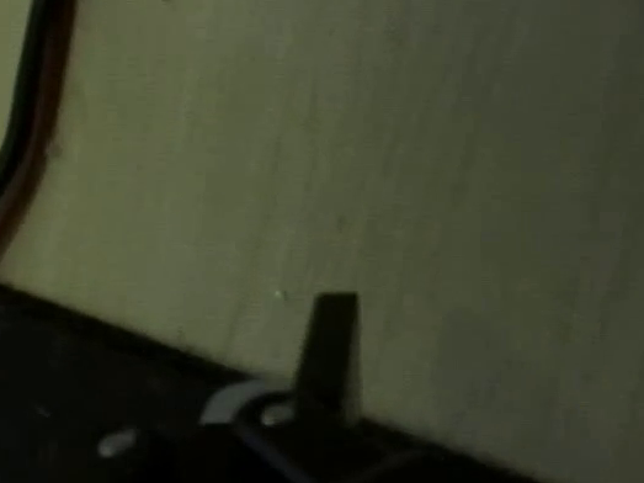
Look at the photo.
Prompt: So how far away from us is the spot at (381, 320) in this picture?
Options: 0.106 meters | 0.056 meters | 0.379 meters | 0.201 meters
Response: 0.201 meters

Prompt: Could you estimate how far the spot at (378, 431) is from the camera?
Options: 0.716 meters | 0.206 meters | 0.111 meters | 0.384 meters
Response: 0.206 meters

Prompt: Along the viewing direction, how far away is the spot at (610, 184)?
Options: 0.088 meters | 0.185 meters | 0.042 meters
Response: 0.185 meters

Prompt: How far into the scene is the spot at (195, 361), counting from the camera?
Options: 0.210 meters | 1.848 meters | 0.434 meters | 0.895 meters
Response: 0.210 meters

Prompt: Can you measure the spot at (381, 320) to the spot at (610, 184)?
Options: 0.103 meters | 0.058 meters | 0.033 meters | 0.019 meters
Response: 0.058 meters

Prompt: What's the depth to the spot at (371, 419)?
Options: 0.324 meters | 0.206 meters | 0.131 meters
Response: 0.206 meters

Prompt: From the camera's point of view, is the spot at (393, 359) more than 0.4 meters away?
Options: Yes | No
Response: No

